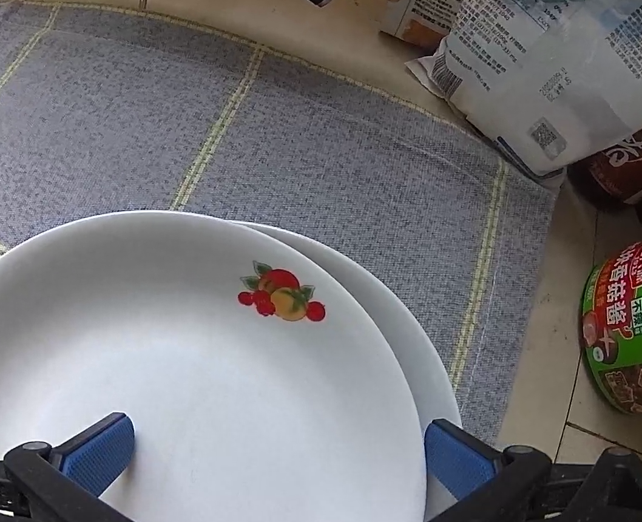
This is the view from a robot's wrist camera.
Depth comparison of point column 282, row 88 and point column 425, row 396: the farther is point column 282, row 88.
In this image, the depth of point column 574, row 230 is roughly 23.9 cm.
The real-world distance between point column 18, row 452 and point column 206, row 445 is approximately 6.6 cm.
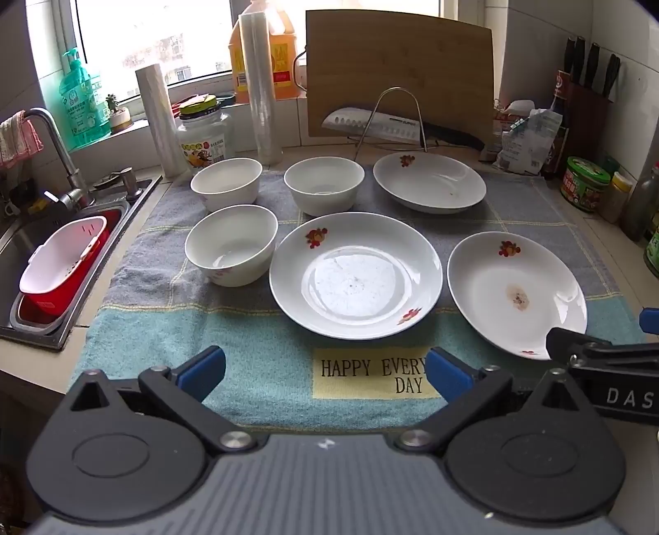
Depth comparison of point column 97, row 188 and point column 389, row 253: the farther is point column 97, row 188.
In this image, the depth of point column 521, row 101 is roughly 47.9 cm.
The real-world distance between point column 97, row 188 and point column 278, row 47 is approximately 51.6 cm.
